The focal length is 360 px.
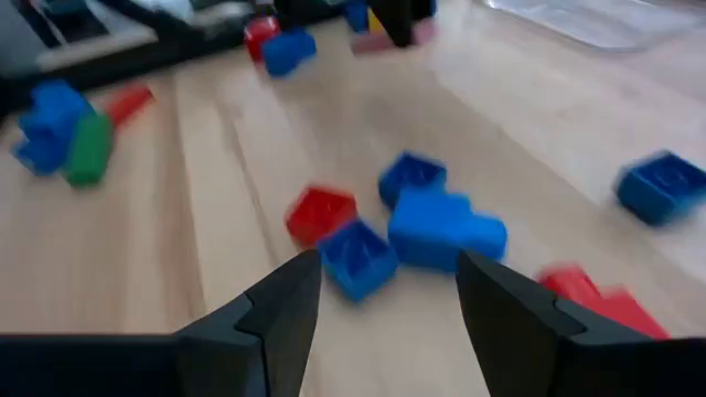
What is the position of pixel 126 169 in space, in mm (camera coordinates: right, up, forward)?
(-197, 27, 306)

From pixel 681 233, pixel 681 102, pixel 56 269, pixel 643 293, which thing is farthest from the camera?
pixel 681 102

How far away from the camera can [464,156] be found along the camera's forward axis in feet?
0.85

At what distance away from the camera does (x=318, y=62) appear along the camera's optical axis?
39.9 cm

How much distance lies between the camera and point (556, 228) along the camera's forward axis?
208 mm

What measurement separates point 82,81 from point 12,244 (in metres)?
0.24

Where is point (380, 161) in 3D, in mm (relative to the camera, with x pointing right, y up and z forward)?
(19, 29, 269)

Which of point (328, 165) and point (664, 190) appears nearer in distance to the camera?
point (664, 190)

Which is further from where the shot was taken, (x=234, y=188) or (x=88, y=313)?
(x=234, y=188)

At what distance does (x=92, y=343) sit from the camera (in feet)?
0.12

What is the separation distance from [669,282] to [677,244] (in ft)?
0.09

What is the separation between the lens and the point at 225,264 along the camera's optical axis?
8.70 inches

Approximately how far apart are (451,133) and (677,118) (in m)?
0.16

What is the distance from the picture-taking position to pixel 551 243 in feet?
0.66

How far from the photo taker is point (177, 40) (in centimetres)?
42.9

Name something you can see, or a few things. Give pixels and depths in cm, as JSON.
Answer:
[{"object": "small blue brick", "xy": [357, 257], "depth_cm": 18.7}, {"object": "red brick", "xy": [321, 213], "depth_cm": 21.2}]

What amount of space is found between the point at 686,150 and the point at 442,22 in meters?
0.29

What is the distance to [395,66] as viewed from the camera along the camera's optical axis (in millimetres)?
369
